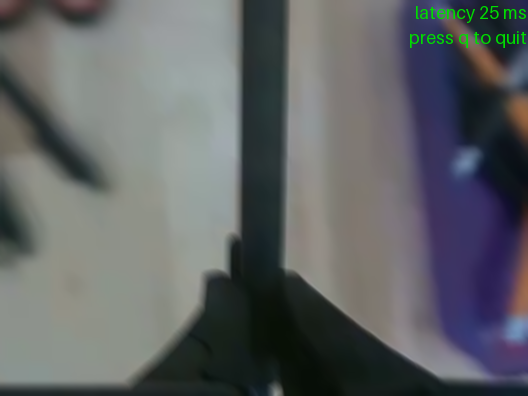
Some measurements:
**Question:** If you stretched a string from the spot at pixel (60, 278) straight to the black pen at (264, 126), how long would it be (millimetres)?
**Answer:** 162 mm

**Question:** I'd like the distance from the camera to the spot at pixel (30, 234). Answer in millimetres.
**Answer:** 209 mm

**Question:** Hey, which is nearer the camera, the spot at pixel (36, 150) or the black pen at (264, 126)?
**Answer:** The black pen at (264, 126)

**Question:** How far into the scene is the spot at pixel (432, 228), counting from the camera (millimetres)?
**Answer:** 273 mm

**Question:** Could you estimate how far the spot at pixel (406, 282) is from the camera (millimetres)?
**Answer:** 274 mm

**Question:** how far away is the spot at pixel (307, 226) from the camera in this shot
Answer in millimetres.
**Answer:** 252 mm

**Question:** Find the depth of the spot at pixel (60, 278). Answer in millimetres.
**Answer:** 215 mm

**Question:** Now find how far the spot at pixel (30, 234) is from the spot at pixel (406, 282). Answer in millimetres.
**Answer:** 207 mm

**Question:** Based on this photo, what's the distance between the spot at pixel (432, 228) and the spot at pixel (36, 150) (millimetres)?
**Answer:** 217 mm

